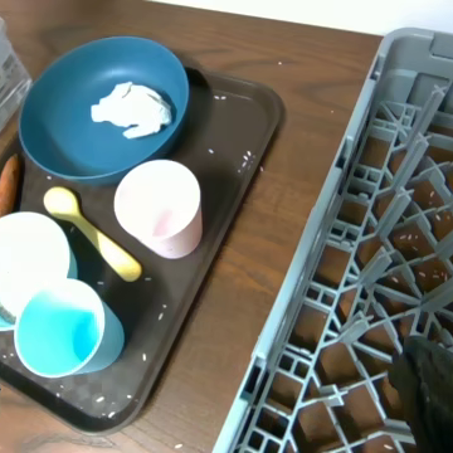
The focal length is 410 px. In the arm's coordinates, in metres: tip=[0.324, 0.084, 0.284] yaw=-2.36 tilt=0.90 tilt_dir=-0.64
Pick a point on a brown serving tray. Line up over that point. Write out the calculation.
Brown serving tray: pixel (96, 400)
Where the gripper would land: (243, 406)
Gap right in the picture: about -0.141 m
Gap up in the picture: about 0.008 m
Picture right, in the arm's axes = (cos(yaw), sin(yaw)) = (cos(-2.36), sin(-2.36)) = (-0.710, -0.704)
Picture up, in the arm's axes = (-sin(yaw), cos(yaw)) = (0.704, -0.710)
Move = gap right * picture right + gap up * picture up = -0.141 * (-0.710, -0.704) + 0.008 * (0.704, -0.710) = (0.106, 0.094) m
Target = tip + move = (0.324, 0.084) + (0.106, 0.094) = (0.430, 0.178) m
Length of the move = sqrt(0.106^2 + 0.094^2) = 0.142 m
Lined up before the move (within 0.02 m)? 0.142 >= 0.02, so no
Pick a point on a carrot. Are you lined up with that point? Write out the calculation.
Carrot: pixel (4, 199)
Where the gripper would land: (243, 406)
Gap right in the picture: about -0.267 m
Gap up in the picture: about 0.219 m
Picture right, in the arm's axes = (cos(yaw), sin(yaw)) = (cos(-2.36), sin(-2.36)) = (-0.710, -0.704)
Picture up, in the arm's axes = (-sin(yaw), cos(yaw)) = (0.704, -0.710)
Move = gap right * picture right + gap up * picture up = -0.267 * (-0.710, -0.704) + 0.219 * (0.704, -0.710) = (0.344, 0.032) m
Target = tip + move = (0.324, 0.084) + (0.344, 0.032) = (0.668, 0.116) m
Length of the move = sqrt(0.344^2 + 0.032^2) = 0.345 m
Lined up (within 0.02 m)? 0.345 >= 0.02, so no
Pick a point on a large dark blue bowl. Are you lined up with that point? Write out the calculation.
Large dark blue bowl: pixel (76, 146)
Where the gripper would land: (243, 406)
Gap right in the picture: about -0.196 m
Gap up in the picture: about 0.295 m
Picture right, in the arm's axes = (cos(yaw), sin(yaw)) = (cos(-2.36), sin(-2.36)) = (-0.710, -0.704)
Picture up, in the arm's axes = (-sin(yaw), cos(yaw)) = (0.704, -0.710)
Move = gap right * picture right + gap up * picture up = -0.196 * (-0.710, -0.704) + 0.295 * (0.704, -0.710) = (0.347, -0.071) m
Target = tip + move = (0.324, 0.084) + (0.347, -0.071) = (0.671, 0.013) m
Length of the move = sqrt(0.347^2 + (-0.071)^2) = 0.354 m
Lined up (within 0.02 m)? 0.354 >= 0.02, so no
